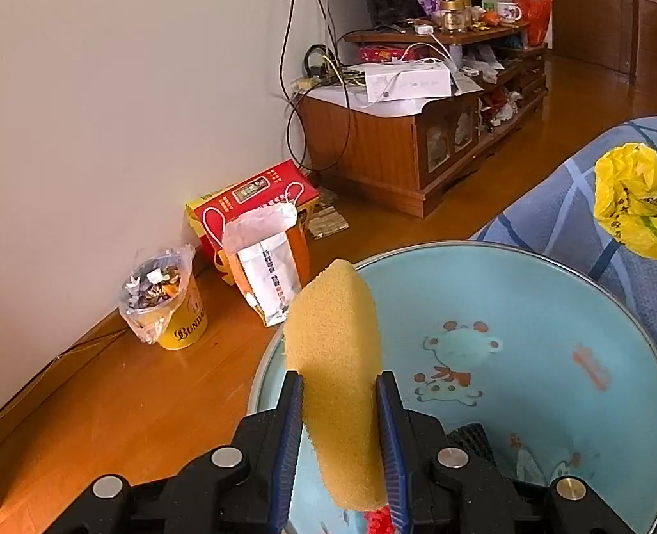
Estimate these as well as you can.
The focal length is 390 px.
> Measure how far the spot at pixel (x=195, y=419) and the spot at pixel (x=613, y=273) are from each other. Give it in m. Roughly is fine.
0.90 m.
> In this picture, how far from the camera is the spot at pixel (x=195, y=419), in m? Roughly is fine.
0.86 m.
> Distance from camera to the spot at pixel (x=390, y=61): does it exceed 2.3 m?
No.
> What's the camera depth reading for the spot at pixel (x=144, y=121), in m? Roughly is fine.
0.98 m.
> Is the camera more than 0.5 m away from the spot at pixel (x=221, y=197)?
Yes.
> Can you measure the spot at pixel (x=599, y=309) to the spot at pixel (x=537, y=236), in m? Roughly is fine.
0.19 m.
> Looking at this photo, is the spot at pixel (x=599, y=309) or the spot at pixel (x=537, y=236) farther from where the picture was taken?
The spot at pixel (x=537, y=236).
> For this image, determine the depth of the spot at pixel (x=613, y=273). Give it in m. Roughly is fine.
0.21 m.
